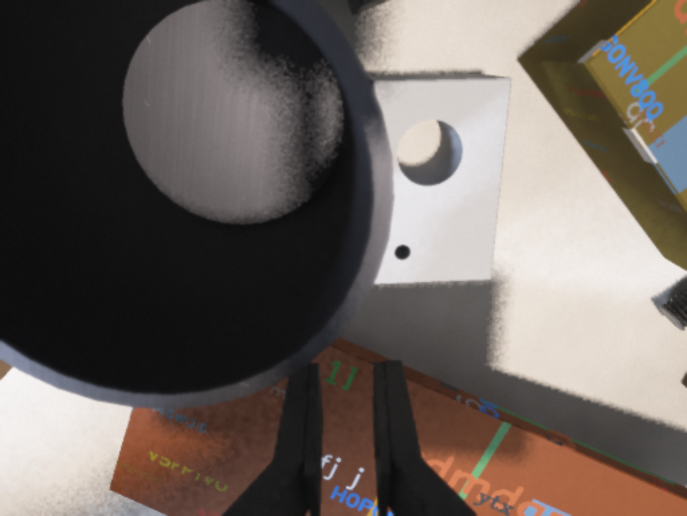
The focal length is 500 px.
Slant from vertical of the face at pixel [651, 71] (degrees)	90°
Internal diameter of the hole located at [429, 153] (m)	0.02 m
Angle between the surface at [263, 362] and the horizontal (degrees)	90°
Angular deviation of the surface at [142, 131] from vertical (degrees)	90°
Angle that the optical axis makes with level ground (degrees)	67°
